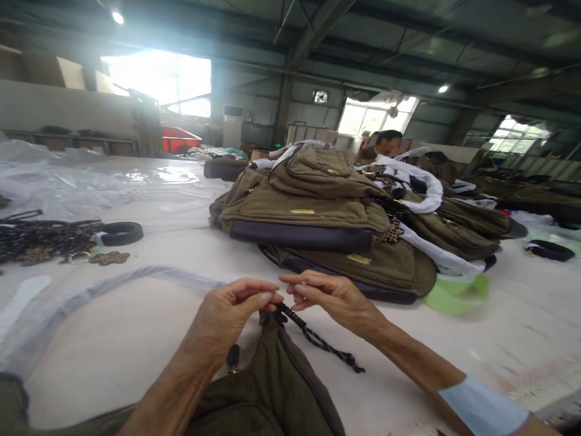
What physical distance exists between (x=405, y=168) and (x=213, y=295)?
0.620 meters

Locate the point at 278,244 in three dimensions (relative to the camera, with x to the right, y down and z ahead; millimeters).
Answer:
(-24, 65, 408)

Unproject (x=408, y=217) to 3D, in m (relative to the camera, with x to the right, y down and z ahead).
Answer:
(0.263, -0.002, 0.509)

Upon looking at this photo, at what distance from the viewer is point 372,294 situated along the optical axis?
1.326 ft

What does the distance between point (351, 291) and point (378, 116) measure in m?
9.618

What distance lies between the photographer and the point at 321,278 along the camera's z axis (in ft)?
0.938

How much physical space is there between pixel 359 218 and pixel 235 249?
301mm

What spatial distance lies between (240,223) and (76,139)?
8.135 ft

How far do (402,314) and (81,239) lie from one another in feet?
2.094

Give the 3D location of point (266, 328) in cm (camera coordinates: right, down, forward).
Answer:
(-3.1, 18.5, 28.0)

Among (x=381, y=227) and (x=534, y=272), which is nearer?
(x=381, y=227)

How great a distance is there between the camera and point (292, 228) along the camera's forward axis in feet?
1.313

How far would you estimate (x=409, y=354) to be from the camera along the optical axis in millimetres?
247

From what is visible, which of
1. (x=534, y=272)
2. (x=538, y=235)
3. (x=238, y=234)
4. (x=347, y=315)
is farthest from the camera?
(x=538, y=235)

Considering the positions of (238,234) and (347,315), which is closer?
(347,315)

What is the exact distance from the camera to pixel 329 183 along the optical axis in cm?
41.3

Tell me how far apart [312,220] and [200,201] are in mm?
537

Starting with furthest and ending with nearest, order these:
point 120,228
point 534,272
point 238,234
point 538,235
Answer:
1. point 538,235
2. point 534,272
3. point 120,228
4. point 238,234

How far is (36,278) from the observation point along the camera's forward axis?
347 mm

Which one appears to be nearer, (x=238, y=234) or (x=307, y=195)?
(x=238, y=234)

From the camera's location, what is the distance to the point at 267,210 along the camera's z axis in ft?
1.390

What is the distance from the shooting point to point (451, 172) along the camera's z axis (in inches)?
48.36

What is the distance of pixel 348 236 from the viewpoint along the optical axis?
0.397 m
